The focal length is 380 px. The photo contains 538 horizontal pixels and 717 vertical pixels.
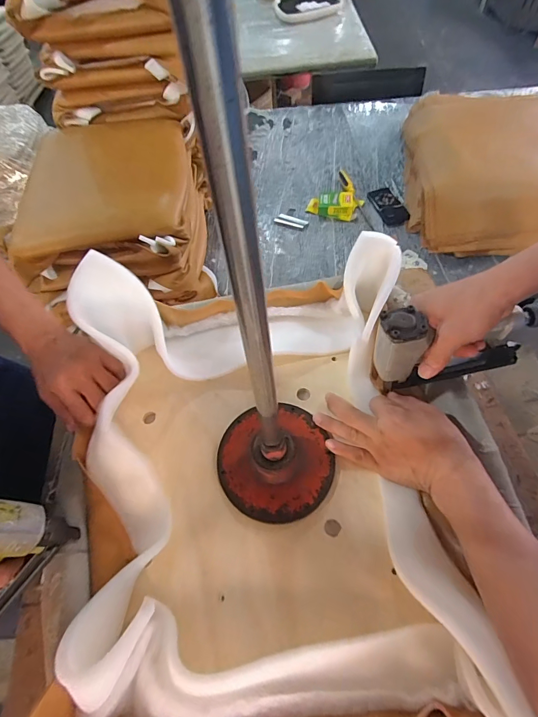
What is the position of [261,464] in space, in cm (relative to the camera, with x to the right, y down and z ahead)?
(-0.9, 12.0, 46.2)

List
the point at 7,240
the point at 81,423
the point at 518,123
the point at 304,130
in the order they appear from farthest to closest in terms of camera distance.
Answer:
1. the point at 304,130
2. the point at 518,123
3. the point at 7,240
4. the point at 81,423

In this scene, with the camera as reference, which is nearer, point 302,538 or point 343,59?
point 302,538

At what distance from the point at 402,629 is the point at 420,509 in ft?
0.381

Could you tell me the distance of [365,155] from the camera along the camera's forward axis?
1371 mm

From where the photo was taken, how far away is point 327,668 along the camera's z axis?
0.387 metres

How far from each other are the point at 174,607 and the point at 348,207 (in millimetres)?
1113

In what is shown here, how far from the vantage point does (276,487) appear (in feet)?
1.590

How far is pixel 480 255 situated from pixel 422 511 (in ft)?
2.865

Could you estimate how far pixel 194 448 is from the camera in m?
0.517

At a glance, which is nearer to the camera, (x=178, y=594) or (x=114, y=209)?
(x=178, y=594)

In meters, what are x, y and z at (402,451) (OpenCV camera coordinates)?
(0.153, 0.104, 0.459)

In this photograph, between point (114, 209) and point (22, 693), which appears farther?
point (114, 209)

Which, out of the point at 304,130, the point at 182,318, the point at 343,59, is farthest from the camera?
the point at 343,59

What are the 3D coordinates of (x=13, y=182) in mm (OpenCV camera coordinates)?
(-1163, -804, 1658)

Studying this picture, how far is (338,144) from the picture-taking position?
1418 millimetres

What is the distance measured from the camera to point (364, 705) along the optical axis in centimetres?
38.4

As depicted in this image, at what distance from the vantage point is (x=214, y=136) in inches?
5.46

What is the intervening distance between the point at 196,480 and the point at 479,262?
979 mm

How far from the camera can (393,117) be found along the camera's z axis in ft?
4.827

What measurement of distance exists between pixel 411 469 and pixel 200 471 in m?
0.253

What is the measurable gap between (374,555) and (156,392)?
0.356 meters

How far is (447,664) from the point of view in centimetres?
40.8
